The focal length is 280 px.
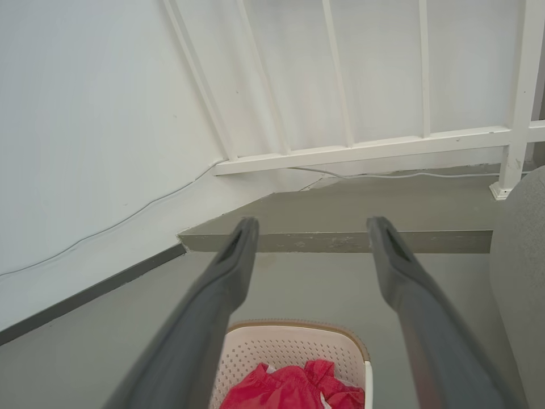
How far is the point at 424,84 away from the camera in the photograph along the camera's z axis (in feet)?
1.95

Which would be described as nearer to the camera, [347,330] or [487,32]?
[347,330]

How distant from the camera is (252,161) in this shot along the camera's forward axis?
880 mm

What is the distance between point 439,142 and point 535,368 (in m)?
0.51

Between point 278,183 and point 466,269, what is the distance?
0.68 meters

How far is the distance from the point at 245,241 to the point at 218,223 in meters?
0.91

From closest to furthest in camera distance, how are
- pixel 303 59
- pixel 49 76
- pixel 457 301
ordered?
pixel 457 301 → pixel 49 76 → pixel 303 59

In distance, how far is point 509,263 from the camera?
35.6 centimetres

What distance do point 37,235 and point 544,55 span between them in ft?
4.87

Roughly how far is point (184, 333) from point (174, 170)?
35.28 inches

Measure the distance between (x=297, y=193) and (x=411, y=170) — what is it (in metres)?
0.41

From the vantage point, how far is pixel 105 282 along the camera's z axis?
3.153ft

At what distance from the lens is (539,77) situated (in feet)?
2.14

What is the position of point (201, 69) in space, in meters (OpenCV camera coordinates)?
(-0.191, -0.375, 0.782)

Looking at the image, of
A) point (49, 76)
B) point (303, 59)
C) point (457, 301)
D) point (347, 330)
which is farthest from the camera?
point (303, 59)

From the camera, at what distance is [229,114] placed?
2.958 ft

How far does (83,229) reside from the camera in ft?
2.87

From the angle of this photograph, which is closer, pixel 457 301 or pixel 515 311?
pixel 515 311

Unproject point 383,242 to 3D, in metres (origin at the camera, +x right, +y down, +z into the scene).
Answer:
(0.038, 0.013, 0.090)

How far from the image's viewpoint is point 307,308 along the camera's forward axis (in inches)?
25.77

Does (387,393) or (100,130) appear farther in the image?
(100,130)

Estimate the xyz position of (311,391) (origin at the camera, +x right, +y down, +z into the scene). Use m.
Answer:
(0.065, 0.304, 0.444)

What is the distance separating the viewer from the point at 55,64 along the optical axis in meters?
0.71
